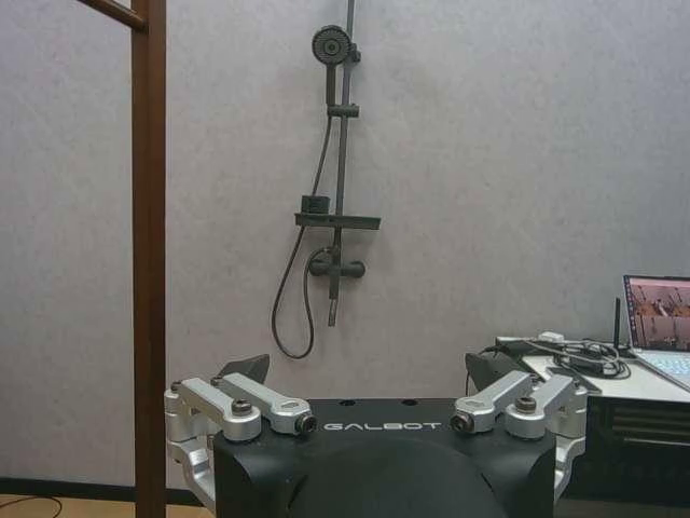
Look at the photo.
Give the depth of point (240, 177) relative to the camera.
I'd say 147.9 centimetres.
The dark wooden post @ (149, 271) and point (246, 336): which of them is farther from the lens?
That's point (246, 336).
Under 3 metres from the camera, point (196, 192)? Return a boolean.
true
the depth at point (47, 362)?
Somewhere near 157.0 centimetres.
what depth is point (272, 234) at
Approximately 149.5 centimetres.
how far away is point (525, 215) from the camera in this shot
It's roughly 145.9 centimetres from the lens.
